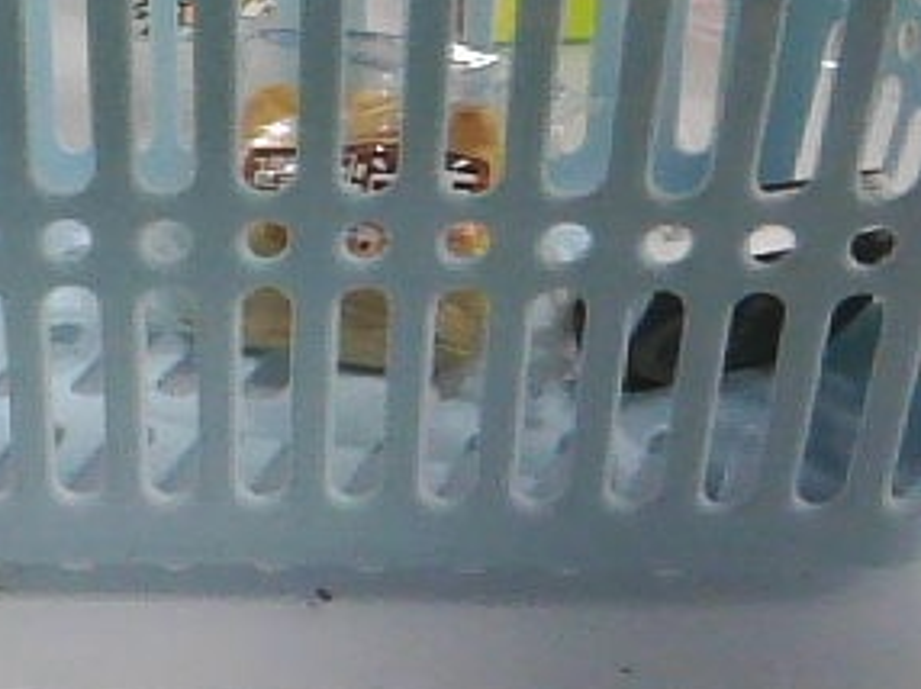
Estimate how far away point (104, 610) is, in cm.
34.3
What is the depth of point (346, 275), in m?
0.305
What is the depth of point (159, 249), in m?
0.304
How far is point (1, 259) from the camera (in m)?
0.305
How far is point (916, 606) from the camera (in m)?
0.342
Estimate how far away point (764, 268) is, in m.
0.304
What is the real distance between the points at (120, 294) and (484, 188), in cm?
7.3
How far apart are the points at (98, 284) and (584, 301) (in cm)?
9.4
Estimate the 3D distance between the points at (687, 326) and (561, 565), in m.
0.074
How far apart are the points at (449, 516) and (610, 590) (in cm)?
4.6
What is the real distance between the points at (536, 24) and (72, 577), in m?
0.165
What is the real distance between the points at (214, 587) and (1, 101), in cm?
12.8
